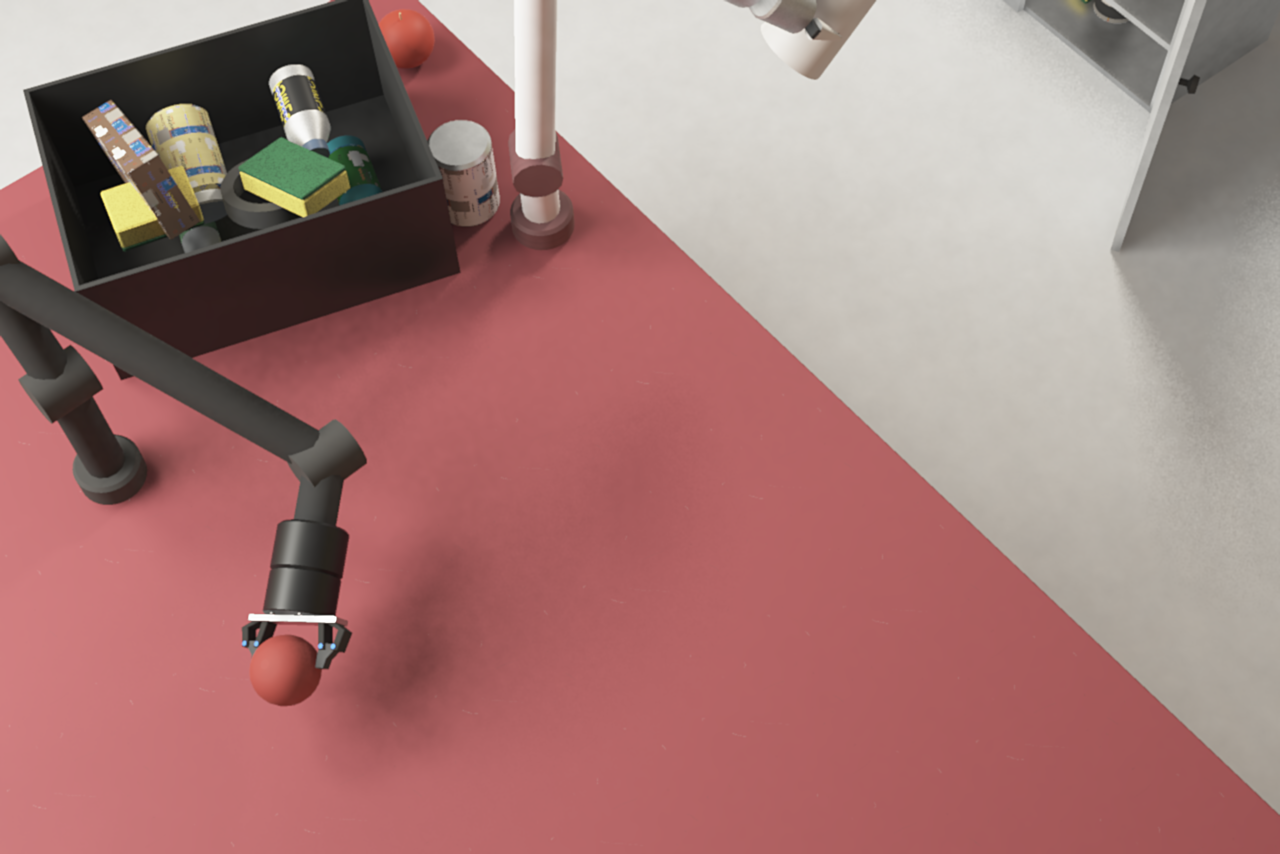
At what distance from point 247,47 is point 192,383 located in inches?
20.70

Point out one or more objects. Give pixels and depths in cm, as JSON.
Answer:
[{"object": "can", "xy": [466, 171], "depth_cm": 194.6}, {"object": "jar", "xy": [191, 151], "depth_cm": 193.9}]

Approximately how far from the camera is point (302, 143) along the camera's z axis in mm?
1941

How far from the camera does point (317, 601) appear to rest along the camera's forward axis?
164.1cm

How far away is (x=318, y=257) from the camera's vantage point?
74.21 inches

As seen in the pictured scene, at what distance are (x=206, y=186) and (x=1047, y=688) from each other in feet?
3.473

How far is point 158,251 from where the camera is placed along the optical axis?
2023 mm

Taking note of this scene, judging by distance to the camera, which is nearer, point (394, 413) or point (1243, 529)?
point (394, 413)

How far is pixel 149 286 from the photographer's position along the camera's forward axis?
1.823m

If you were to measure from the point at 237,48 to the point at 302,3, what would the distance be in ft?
3.797

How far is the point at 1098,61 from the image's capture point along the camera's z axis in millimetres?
2960

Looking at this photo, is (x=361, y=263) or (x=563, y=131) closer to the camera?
(x=361, y=263)

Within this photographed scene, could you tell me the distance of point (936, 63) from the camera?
2.983 meters

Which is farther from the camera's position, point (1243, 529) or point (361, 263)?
point (1243, 529)

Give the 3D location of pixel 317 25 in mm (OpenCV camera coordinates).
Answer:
(-375, -467, 2010)

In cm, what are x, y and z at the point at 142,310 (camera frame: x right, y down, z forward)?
(-53.3, -12.5, 185.0)

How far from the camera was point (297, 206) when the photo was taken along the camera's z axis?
1866mm

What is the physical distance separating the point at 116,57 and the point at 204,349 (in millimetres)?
1307
